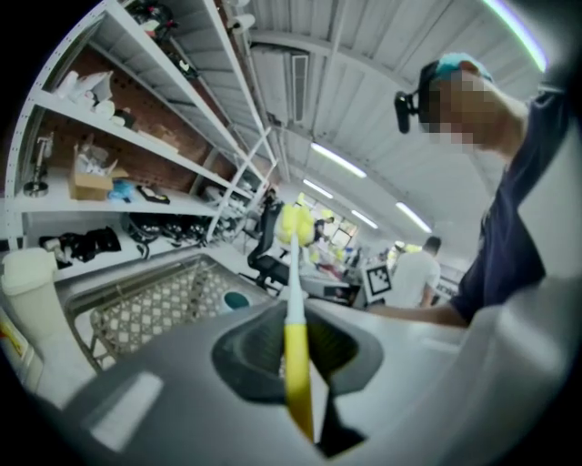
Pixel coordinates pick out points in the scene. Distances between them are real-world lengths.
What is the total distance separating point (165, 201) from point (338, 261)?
5.813 feet

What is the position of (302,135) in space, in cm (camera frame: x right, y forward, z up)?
(19.7, 256.1, 206.9)

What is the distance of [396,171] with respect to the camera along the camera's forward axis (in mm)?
2148

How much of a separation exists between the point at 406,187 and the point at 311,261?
107.58 inches

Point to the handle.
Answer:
(296, 364)

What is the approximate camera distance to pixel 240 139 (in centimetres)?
210.1

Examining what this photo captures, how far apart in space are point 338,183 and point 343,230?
79.53 inches

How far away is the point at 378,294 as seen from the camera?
8.44 inches

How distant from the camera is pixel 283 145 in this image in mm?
2986

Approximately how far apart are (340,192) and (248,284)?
15.060ft

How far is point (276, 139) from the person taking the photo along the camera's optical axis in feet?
9.329

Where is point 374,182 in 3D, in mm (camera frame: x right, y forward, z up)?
(1801, 2697, 1109)

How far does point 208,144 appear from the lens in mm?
1590

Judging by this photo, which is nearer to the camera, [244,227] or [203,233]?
[203,233]

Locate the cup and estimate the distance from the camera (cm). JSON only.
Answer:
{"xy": [236, 298], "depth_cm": 35.1}

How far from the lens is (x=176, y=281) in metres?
0.386

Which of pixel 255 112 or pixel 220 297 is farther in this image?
pixel 255 112

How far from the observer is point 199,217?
70.30 inches

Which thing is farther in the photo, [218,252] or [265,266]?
[218,252]
